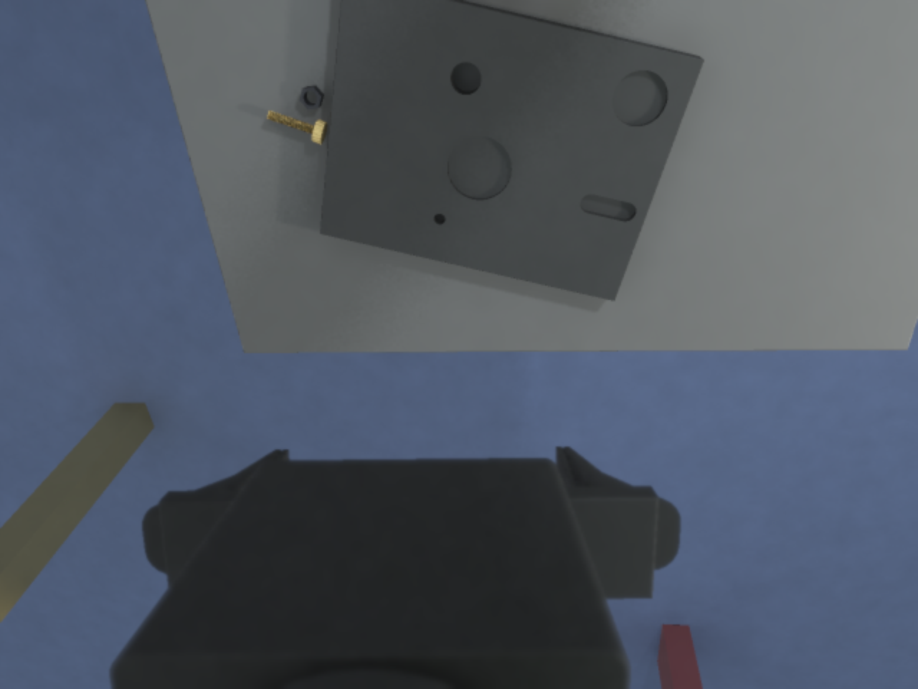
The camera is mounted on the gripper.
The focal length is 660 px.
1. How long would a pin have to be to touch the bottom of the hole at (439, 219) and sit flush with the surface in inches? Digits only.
0.3
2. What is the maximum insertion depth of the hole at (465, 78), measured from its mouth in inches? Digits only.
0.5
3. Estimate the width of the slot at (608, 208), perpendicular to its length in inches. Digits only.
0.5
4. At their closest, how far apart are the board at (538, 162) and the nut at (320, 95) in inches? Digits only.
0.4
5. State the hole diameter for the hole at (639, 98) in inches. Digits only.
1.3
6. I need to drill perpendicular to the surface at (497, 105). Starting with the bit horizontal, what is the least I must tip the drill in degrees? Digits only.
90
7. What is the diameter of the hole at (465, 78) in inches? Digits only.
0.7
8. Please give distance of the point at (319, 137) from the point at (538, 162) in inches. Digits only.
5.6
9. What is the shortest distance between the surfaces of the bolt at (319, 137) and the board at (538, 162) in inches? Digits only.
0.2
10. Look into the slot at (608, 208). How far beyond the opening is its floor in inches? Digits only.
0.2
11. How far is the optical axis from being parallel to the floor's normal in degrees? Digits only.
32
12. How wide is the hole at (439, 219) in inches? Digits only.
0.3
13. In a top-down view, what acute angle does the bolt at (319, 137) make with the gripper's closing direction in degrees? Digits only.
18
